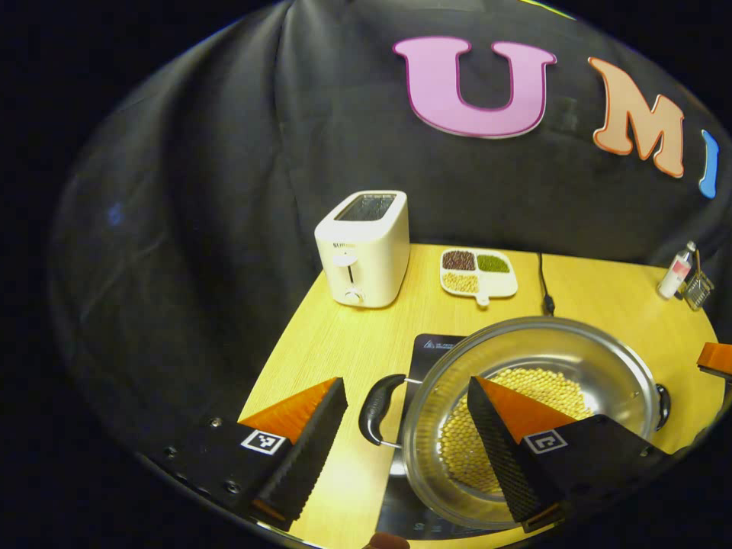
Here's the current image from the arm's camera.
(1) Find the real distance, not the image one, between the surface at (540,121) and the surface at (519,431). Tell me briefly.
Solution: Around 52.8 cm.
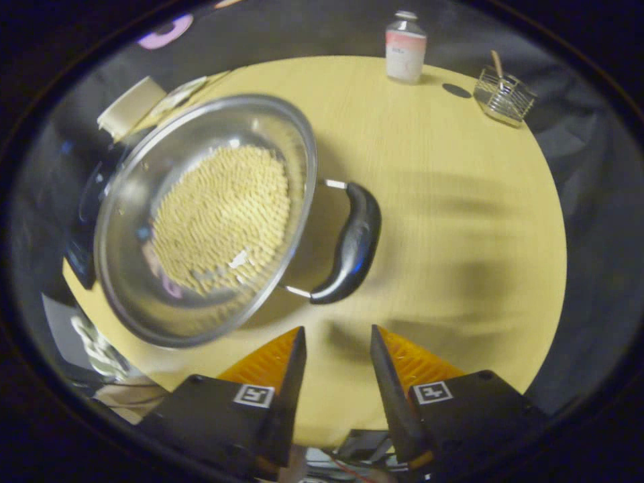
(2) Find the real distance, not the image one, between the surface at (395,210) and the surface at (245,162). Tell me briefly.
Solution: Around 17.4 cm.
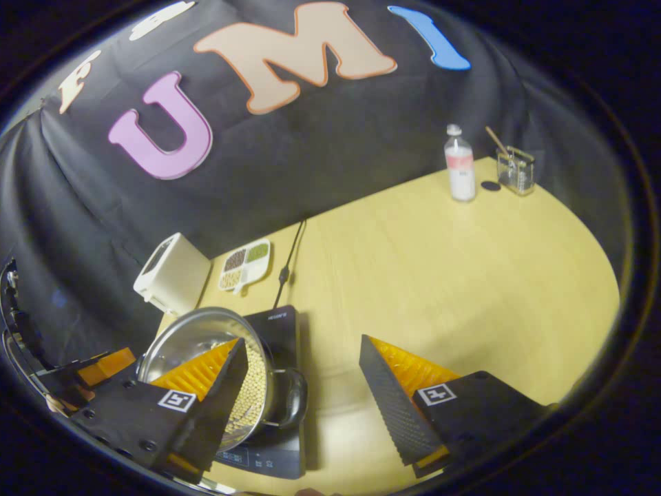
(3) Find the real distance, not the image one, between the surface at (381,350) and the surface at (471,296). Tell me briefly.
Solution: Around 24.9 cm.
